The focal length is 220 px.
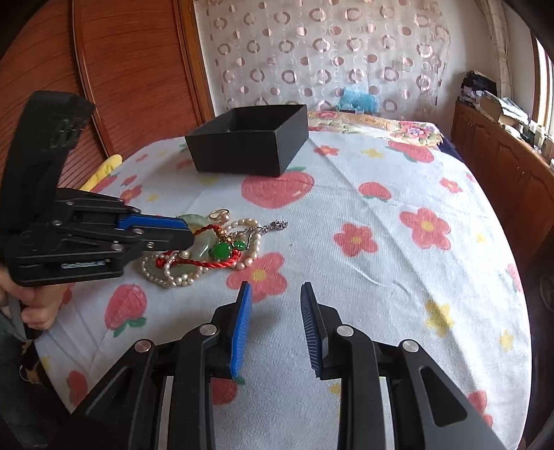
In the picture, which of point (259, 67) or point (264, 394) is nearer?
point (264, 394)

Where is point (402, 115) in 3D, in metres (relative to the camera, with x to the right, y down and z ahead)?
(1.147, -1.016, 1.576)

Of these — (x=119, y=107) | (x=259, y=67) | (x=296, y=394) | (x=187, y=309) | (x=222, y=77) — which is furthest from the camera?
(x=222, y=77)

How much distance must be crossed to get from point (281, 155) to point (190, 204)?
11.3 cm

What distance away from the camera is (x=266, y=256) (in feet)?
0.540

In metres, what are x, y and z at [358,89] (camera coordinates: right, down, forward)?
(0.740, -1.249, 1.613)

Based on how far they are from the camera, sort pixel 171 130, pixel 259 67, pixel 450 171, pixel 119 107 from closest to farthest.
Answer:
1. pixel 450 171
2. pixel 119 107
3. pixel 171 130
4. pixel 259 67

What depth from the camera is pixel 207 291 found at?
0.146 metres

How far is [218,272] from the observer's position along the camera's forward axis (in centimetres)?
15.9

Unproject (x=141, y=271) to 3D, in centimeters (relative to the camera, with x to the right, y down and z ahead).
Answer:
(-12.2, 4.0, 16.6)

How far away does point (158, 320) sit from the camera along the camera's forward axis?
0.429 ft

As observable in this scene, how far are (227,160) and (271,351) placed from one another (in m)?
0.213

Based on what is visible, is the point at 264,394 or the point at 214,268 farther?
the point at 214,268

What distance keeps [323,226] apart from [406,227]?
0.076 meters

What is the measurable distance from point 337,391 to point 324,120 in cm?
133.6

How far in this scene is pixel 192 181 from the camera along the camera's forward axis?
26.8 centimetres

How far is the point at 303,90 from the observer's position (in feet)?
5.803

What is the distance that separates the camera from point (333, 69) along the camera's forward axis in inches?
61.10

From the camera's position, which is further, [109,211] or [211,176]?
[211,176]

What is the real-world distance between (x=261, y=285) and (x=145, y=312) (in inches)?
3.71

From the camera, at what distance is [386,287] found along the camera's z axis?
131mm

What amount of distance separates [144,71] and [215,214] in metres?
1.136

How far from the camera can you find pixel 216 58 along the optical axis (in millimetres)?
1704
